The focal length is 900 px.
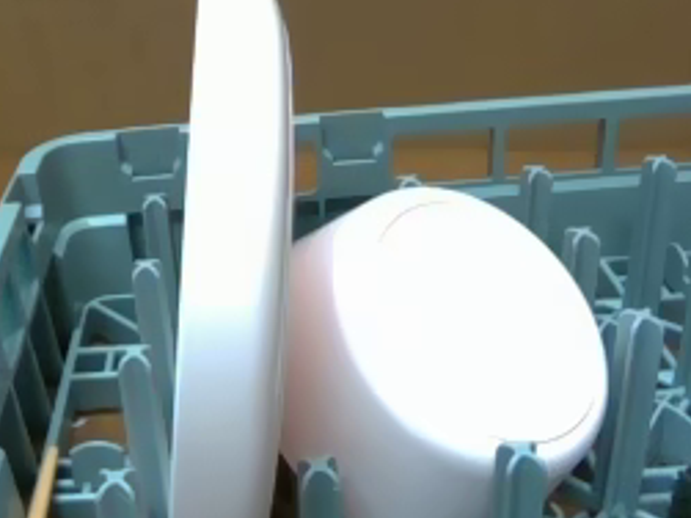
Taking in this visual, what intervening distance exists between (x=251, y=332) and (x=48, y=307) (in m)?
0.22

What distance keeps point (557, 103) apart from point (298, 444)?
21.7 cm

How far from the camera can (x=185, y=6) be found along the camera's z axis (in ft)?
1.90

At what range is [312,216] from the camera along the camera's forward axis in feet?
1.40

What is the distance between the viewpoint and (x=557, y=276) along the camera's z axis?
298 millimetres

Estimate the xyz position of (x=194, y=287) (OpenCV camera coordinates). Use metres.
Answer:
(-0.029, 0.005, 0.170)

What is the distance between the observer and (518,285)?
28.8cm

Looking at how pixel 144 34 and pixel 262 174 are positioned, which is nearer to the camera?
pixel 262 174

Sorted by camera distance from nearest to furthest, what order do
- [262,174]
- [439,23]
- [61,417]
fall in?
[262,174] → [61,417] → [439,23]

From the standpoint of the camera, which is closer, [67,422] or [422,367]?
[422,367]

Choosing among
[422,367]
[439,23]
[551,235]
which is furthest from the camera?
[439,23]

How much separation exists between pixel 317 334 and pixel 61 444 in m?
0.15

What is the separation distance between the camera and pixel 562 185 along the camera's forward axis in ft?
1.37

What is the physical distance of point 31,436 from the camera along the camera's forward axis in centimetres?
34.3

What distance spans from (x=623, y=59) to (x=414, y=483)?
16.14 inches

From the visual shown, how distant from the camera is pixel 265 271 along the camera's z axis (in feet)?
0.58

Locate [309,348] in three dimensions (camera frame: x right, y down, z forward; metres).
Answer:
(-0.011, 0.025, 0.258)

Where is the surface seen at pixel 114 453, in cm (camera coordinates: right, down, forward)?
(-9.0, 7.5, 34.4)

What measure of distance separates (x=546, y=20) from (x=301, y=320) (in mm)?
380

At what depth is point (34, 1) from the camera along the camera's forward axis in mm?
580

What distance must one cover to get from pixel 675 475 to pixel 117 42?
436 millimetres

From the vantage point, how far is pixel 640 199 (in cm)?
41.2
